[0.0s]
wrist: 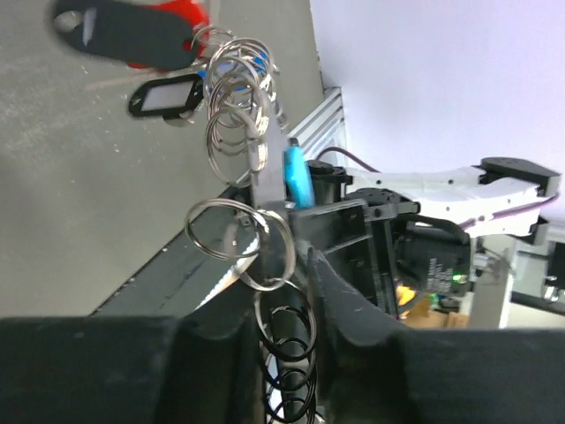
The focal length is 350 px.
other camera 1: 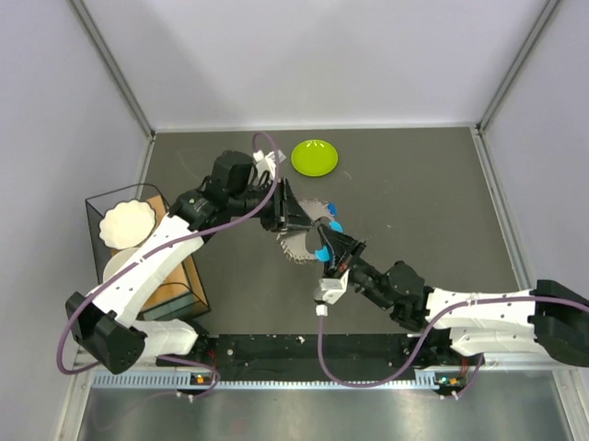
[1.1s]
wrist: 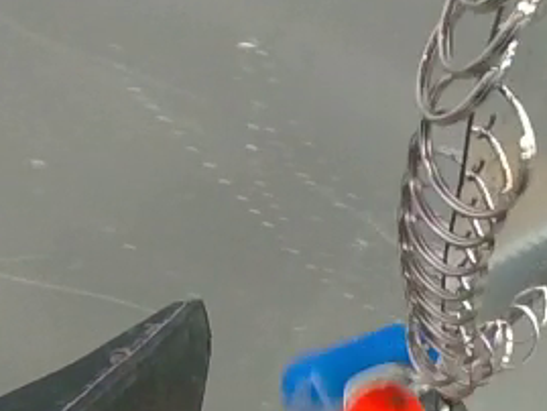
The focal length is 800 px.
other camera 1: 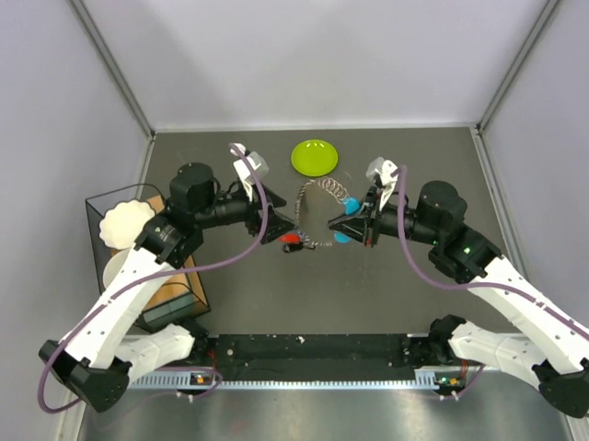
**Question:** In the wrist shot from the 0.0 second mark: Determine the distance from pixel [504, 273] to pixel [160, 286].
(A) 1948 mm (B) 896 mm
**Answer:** (B)

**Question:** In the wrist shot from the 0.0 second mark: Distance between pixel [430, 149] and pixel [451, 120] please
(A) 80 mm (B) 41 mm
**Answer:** (A)

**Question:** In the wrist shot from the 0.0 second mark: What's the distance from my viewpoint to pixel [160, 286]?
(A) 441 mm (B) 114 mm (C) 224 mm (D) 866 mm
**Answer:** (A)

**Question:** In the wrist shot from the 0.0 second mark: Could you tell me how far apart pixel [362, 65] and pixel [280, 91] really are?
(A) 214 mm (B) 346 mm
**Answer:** (A)

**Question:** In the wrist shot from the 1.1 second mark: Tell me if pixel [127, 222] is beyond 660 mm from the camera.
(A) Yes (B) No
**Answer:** (B)

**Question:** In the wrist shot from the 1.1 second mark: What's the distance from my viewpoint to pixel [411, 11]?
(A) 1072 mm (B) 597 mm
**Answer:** (B)

